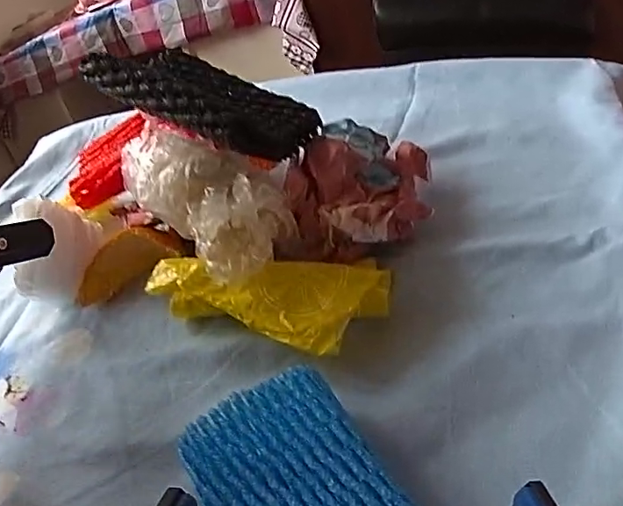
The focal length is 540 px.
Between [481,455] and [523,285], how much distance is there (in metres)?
0.077

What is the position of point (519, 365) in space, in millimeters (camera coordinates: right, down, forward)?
(71, 37, 172)

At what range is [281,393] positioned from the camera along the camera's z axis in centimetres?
16.3

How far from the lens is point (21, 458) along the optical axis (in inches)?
7.90

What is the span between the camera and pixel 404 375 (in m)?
0.182

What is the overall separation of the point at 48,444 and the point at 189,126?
0.476 ft

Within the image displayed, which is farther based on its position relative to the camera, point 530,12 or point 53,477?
point 530,12

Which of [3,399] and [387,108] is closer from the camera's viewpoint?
[3,399]

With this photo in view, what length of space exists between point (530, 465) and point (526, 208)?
0.437ft

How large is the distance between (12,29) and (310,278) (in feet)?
7.517

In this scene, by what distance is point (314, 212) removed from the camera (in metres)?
0.229

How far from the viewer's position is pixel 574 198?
0.770ft

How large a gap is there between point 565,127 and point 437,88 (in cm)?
10.3

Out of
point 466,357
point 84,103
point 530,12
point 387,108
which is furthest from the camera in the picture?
point 84,103

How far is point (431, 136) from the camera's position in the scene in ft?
1.031

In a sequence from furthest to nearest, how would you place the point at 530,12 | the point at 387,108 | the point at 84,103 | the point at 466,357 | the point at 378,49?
the point at 84,103 > the point at 378,49 > the point at 530,12 > the point at 387,108 > the point at 466,357

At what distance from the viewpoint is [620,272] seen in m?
0.188

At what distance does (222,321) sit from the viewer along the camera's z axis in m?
0.231

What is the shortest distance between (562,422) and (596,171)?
0.152 meters

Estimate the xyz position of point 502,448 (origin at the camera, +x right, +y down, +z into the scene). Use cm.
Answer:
(5.8, 5.8, 14.9)

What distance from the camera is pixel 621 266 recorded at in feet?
0.623

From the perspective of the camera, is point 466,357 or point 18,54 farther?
point 18,54

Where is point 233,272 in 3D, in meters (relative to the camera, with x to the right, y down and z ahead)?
(-0.028, 0.007, 0.198)
